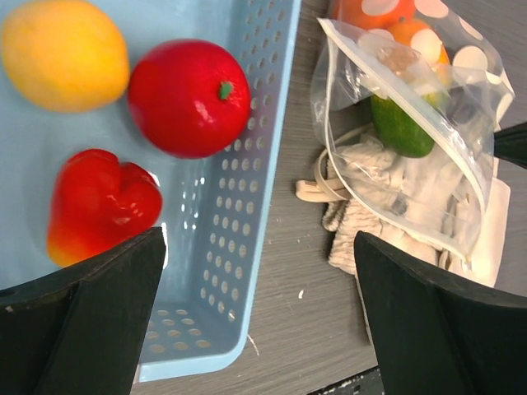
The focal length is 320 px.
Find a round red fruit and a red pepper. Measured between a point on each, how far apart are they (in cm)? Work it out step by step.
Round red fruit: pixel (189, 90), depth ≈ 18.7 cm
Red pepper: pixel (107, 201), depth ≈ 18.2 cm
Gap across the image ≈ 7.9 cm
Depth gap = 18.7 − 18.2 = 0.5 cm
Total distance = √(gap across the image² + depth gap²) = √(7.9² + 0.5²) = 7.9 cm
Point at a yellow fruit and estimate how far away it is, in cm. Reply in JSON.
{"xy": [64, 55], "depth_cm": 16.3}
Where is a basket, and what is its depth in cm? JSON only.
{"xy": [212, 220], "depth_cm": 26.1}
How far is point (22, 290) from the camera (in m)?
0.075
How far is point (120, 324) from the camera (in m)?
0.103
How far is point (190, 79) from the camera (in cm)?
18.6
